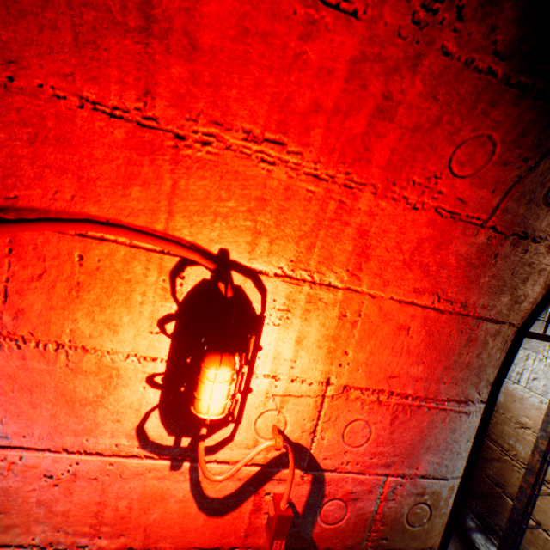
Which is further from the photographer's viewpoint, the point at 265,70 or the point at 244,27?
the point at 265,70

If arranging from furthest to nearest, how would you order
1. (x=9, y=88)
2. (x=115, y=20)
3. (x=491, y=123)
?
1. (x=491, y=123)
2. (x=9, y=88)
3. (x=115, y=20)

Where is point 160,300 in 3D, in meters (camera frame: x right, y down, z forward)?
(-0.34, 0.08, 0.82)

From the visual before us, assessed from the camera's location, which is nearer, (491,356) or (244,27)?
(244,27)

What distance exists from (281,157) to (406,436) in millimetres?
1091

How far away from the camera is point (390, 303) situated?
0.94 m

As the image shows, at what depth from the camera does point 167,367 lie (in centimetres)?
86

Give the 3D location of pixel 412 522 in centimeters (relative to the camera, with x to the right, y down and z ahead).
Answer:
(56, 100, 111)

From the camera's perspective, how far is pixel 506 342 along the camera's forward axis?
41.9 inches

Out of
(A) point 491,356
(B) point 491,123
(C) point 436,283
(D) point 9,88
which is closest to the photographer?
(D) point 9,88

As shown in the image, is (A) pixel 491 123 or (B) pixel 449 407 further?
(B) pixel 449 407

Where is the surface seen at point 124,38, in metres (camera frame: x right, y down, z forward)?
(-0.32, -0.50, 0.58)

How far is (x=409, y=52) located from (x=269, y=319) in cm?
75

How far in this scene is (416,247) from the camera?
0.88 meters

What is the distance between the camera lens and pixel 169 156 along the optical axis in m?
0.71

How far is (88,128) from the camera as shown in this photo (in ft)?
2.18

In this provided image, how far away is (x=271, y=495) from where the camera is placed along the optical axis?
0.98m

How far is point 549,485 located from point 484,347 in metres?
2.39

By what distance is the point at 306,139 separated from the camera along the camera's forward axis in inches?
28.0

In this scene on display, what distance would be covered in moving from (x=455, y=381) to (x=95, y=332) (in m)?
1.26

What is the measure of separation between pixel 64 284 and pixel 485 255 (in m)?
1.31

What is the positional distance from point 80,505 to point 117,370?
46 cm

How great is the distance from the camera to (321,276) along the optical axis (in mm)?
876
